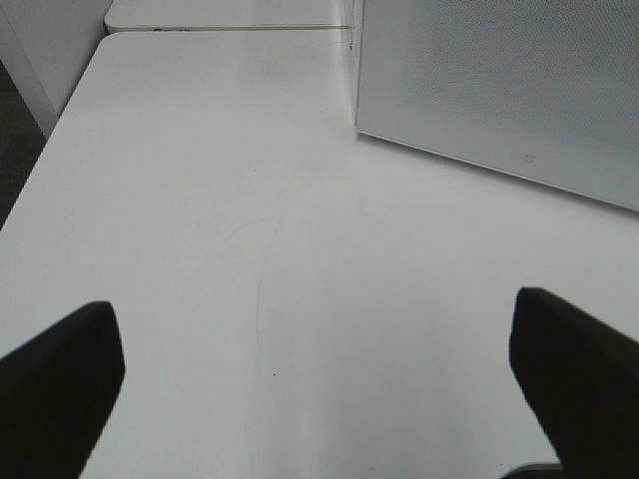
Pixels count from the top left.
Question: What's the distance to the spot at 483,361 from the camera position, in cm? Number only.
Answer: 38

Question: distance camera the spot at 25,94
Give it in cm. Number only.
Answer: 57

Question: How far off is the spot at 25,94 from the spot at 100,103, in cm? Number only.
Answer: 8

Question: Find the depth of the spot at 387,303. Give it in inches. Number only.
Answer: 16

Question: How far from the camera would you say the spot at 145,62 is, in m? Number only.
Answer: 0.67

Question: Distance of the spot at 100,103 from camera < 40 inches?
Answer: Yes.

